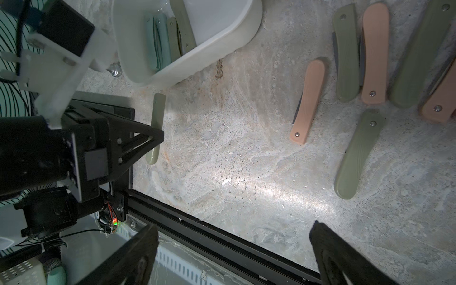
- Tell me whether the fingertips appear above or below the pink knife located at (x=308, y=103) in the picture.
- Below.
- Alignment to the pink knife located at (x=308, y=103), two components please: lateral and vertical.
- Right by 98 mm and up by 36 mm.
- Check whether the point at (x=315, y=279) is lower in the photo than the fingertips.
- Yes.
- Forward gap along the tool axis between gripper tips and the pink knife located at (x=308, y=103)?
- 143 mm.
